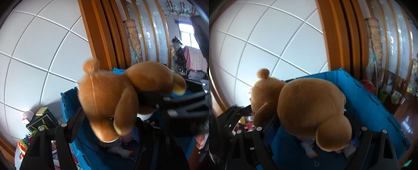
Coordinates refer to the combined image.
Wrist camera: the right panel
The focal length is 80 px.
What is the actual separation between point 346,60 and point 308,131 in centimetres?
75.1

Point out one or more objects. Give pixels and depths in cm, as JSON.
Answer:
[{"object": "open blue plastic crate", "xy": [372, 104], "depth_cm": 22.2}]

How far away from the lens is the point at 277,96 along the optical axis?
11.2 cm

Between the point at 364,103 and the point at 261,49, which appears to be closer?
the point at 364,103

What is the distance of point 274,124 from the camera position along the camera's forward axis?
0.259 ft

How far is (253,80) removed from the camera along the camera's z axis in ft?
2.301

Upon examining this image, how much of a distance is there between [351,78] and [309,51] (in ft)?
1.683

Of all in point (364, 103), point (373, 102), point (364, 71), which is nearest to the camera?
point (373, 102)

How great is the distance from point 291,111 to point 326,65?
2.624 ft

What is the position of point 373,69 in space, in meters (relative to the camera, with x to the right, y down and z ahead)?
(0.772, -0.243, 0.769)

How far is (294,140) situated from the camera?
35.9cm

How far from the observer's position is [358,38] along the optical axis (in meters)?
0.576

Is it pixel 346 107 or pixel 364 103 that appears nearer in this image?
pixel 364 103

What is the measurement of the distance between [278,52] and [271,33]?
8.22 inches

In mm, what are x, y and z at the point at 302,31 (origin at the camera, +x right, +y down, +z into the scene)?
(-89, -531, 605)

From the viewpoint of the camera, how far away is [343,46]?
600mm

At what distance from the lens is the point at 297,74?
792 mm

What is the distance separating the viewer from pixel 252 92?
112 millimetres
